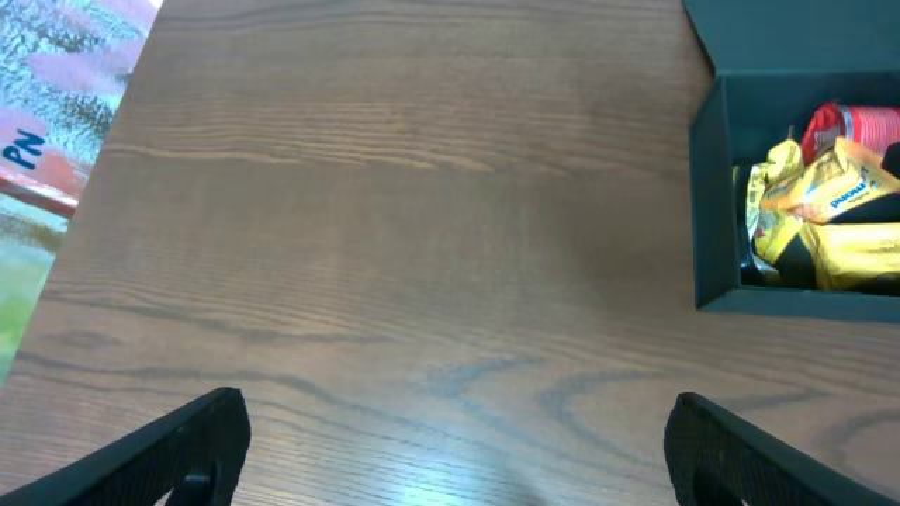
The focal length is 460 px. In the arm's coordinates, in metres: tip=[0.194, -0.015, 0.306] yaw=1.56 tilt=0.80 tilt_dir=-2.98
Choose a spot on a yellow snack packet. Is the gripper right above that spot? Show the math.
Yellow snack packet: at (845, 180)
Going straight down, the gripper lands at: (514, 410)
Error right in the image ≈ 0.245 m
Error up in the image ≈ 0.158 m
Image right, in the arm's axes = (cos(yaw), sin(yaw)) = (cos(1.56), sin(1.56)) = (0.011, 1.000)
Image up, in the arm's axes = (-sin(yaw), cos(yaw)) = (-1.000, 0.011)
Move = error right · image right + error up · image up = 0.245 · (0.011, 1.000) + 0.158 · (-1.000, 0.011) = (-0.155, 0.247) m
New position = tip + move = (0.194, -0.015) + (-0.155, 0.247) = (0.039, 0.232) m
Distance to move = √((-0.155)² + 0.247²) = 0.292 m
Lined up (within 0.02 m)? 0.292 ≥ 0.02, so no
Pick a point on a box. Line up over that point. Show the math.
Box: at (805, 54)
Going straight down, the gripper lands at: (514, 410)
Error right in the image ≈ 0.249 m
Error up in the image ≈ 0.278 m
Image right, in the arm's axes = (cos(yaw), sin(yaw)) = (cos(1.56), sin(1.56)) = (0.011, 1.000)
Image up, in the arm's axes = (-sin(yaw), cos(yaw)) = (-1.000, 0.011)
Move = error right · image right + error up · image up = 0.249 · (0.011, 1.000) + 0.278 · (-1.000, 0.011) = (-0.275, 0.252) m
New position = tip + move = (0.194, -0.015) + (-0.275, 0.252) = (-0.081, 0.237) m
Distance to move = √((-0.275)² + 0.252²) = 0.373 m
Lined up already (within 0.02 m)? 0.373 ≥ 0.02, so no
